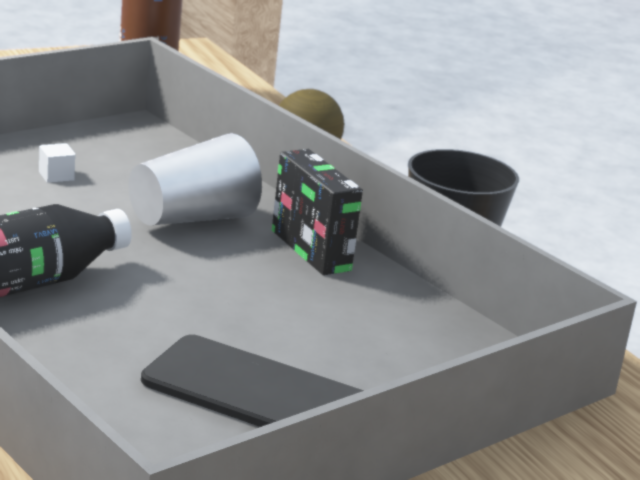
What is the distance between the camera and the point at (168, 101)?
136.4 centimetres

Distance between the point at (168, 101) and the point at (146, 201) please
25.3 centimetres

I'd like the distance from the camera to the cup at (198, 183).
112.9 centimetres

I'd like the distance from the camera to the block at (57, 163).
121.4 centimetres

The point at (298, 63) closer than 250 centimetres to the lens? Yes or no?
no

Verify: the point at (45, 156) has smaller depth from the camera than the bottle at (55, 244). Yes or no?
no

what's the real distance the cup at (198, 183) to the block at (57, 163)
15.4 centimetres

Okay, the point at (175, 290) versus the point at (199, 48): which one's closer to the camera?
the point at (175, 290)

